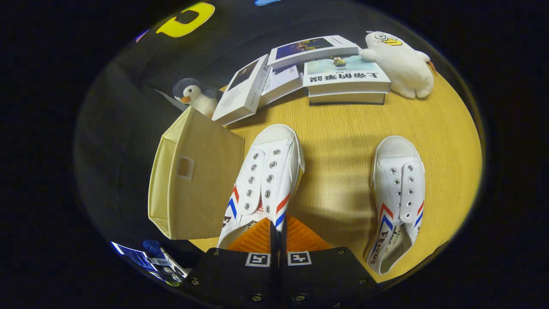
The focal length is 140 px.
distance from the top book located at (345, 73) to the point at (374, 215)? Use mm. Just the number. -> 293
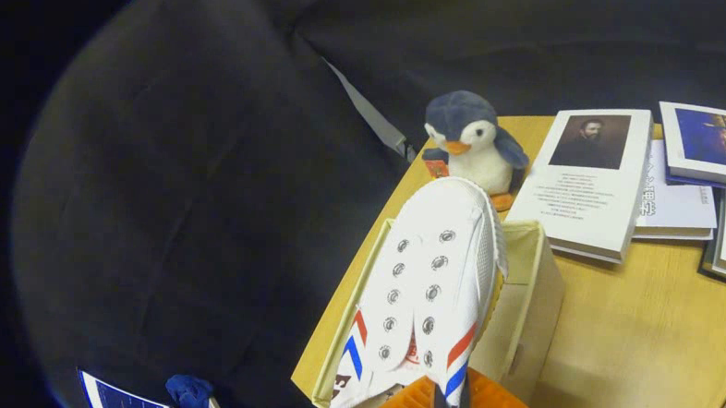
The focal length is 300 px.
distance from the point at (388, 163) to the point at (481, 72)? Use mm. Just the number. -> 614
